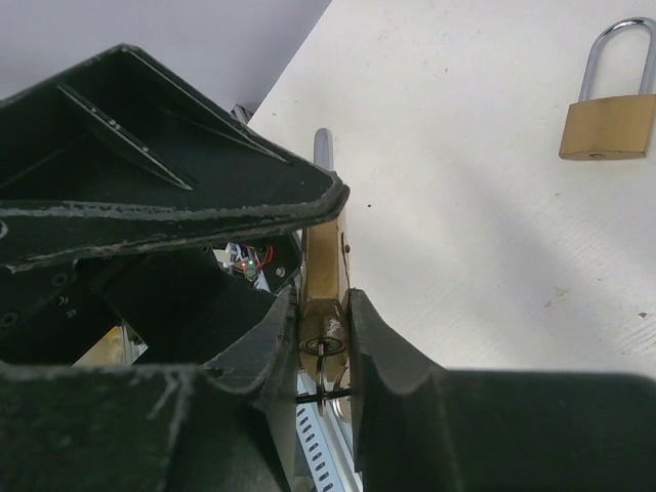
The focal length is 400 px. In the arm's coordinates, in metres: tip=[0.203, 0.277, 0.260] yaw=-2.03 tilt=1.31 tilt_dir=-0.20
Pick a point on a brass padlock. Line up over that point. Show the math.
Brass padlock: pixel (609, 128)
Where the gripper would land: (325, 296)
Offset right in the image ~ 0.079 m
Offset up in the image ~ 0.151 m
Image right, in the arm's axes = (cos(yaw), sin(yaw)) = (cos(-2.03), sin(-2.03)) = (-0.443, -0.896)
Image up, in the arm's axes = (-sin(yaw), cos(yaw)) = (0.896, -0.443)
Move = offset right * image right + offset up * image up = 0.079 * (-0.443, -0.896) + 0.151 * (0.896, -0.443) = (0.100, -0.138) m
Goal = tip + move = (0.203, 0.277) + (0.100, -0.138) = (0.303, 0.139) m
Distance to move = sqrt(0.100**2 + (-0.138)**2) = 0.170 m
Lined up already (within 0.02 m)? 0.170 >= 0.02, so no
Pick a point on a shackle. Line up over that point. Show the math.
Shackle: pixel (598, 45)
Where the gripper would land: (325, 296)
Offset right in the image ~ 0.086 m
Offset up in the image ~ 0.234 m
Image right, in the arm's axes = (cos(yaw), sin(yaw)) = (cos(-2.03), sin(-2.03)) = (-0.443, -0.896)
Image up, in the arm's axes = (-sin(yaw), cos(yaw)) = (0.896, -0.443)
Move = offset right * image right + offset up * image up = 0.086 * (-0.443, -0.896) + 0.234 * (0.896, -0.443) = (0.172, -0.181) m
Goal = tip + move = (0.203, 0.277) + (0.172, -0.181) = (0.375, 0.096) m
Distance to move = sqrt(0.172**2 + (-0.181)**2) = 0.250 m
Lined up already (within 0.02 m)? 0.250 >= 0.02, so no
